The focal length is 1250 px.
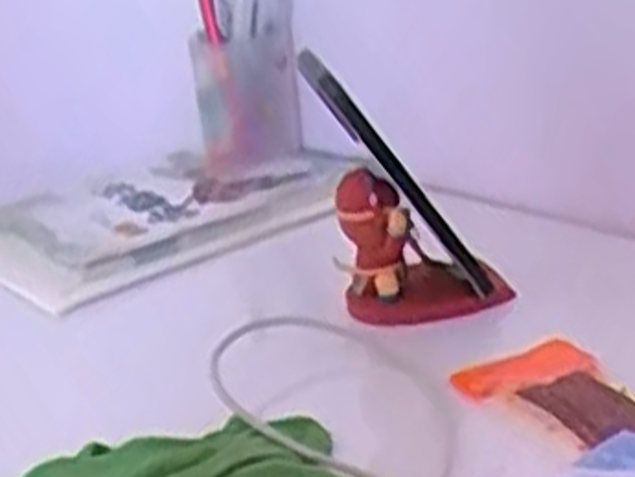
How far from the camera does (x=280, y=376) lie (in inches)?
26.43

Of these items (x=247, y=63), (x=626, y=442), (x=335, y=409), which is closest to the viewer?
(x=626, y=442)

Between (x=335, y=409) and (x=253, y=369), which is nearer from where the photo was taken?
(x=253, y=369)

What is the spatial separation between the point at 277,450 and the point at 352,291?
0.203 metres

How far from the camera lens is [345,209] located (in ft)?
2.260

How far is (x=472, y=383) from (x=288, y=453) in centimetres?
13.1

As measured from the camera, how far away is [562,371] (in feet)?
2.020

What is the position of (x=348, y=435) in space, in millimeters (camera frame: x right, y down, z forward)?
(19, 118, 741)

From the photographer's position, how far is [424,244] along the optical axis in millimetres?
692

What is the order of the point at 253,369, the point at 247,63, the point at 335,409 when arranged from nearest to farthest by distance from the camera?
the point at 253,369 → the point at 335,409 → the point at 247,63

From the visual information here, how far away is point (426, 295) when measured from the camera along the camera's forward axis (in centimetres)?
70.8

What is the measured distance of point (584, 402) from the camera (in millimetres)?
591

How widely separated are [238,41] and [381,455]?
368 millimetres

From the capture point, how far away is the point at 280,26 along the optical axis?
3.050 ft

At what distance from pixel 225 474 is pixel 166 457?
0.087 ft

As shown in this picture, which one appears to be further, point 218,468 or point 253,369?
point 253,369

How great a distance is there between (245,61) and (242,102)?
35 mm

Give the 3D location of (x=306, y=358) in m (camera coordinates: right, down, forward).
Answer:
(-0.006, 0.065, 0.680)

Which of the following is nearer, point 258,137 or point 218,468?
point 218,468

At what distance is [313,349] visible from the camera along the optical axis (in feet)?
2.229

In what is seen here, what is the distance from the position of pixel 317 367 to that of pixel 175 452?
0.581ft

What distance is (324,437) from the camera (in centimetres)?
58.5

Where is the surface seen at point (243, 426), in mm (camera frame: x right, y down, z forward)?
(-34, 87, 572)
